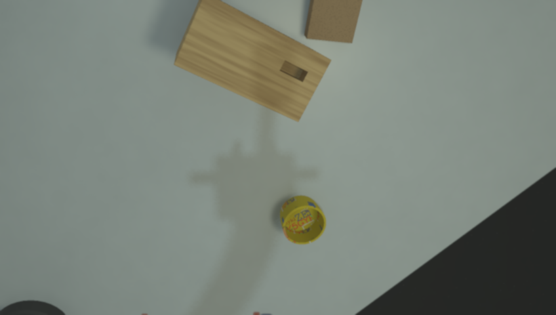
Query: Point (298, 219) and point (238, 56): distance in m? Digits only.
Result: 0.239
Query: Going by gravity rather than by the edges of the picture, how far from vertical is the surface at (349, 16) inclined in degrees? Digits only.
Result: 79
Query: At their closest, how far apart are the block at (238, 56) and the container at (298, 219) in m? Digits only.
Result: 0.119
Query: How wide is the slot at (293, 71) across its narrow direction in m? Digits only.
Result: 0.011
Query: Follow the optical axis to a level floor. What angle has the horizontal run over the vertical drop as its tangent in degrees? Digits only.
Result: 25
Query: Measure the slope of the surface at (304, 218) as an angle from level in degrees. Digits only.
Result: 0
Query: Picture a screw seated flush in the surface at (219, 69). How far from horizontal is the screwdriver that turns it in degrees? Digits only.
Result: 90
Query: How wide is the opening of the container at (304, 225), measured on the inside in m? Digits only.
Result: 0.048
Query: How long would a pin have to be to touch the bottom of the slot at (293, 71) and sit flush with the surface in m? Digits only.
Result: 0.017
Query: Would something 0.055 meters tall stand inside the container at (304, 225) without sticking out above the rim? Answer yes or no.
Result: no
